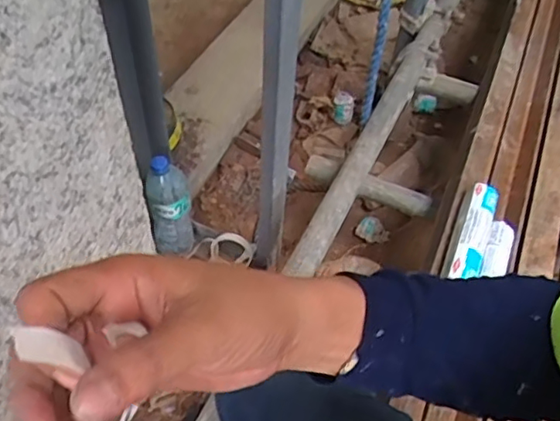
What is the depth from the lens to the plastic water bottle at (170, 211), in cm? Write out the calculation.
Edges: (161, 155), (179, 255)
True size across the line of sight ≈ 19.5 cm
Size in pixels = √((179 − 161)² + (255 − 155)²) = 102 px
Focal length ≈ 590 px
Distance from the camera = focal length × true size / size in pixels = 590 × 19.5 / 102 = 112.8 cm
